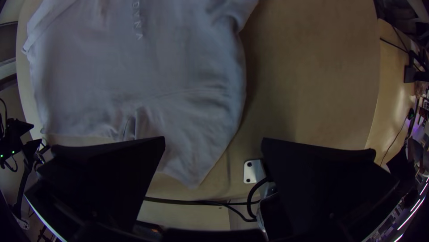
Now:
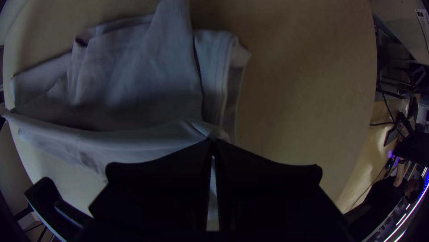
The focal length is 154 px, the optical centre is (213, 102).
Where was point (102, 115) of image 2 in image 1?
out of view
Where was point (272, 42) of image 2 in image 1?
out of view
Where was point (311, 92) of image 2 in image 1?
out of view
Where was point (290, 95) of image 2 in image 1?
out of view
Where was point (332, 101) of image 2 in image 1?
out of view
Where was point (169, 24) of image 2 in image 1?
out of view
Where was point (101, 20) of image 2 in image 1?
out of view
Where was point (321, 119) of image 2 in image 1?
out of view
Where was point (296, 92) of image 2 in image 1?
out of view
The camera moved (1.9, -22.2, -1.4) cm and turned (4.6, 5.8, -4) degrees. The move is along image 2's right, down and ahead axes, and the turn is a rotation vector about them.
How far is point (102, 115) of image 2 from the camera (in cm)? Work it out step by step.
Same point in image 1: out of view, so can't triangulate
Estimated depth ≈ 13.4 cm
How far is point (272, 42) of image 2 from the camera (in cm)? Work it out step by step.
Same point in image 1: out of view, so can't triangulate
Estimated depth ≈ 14.5 cm
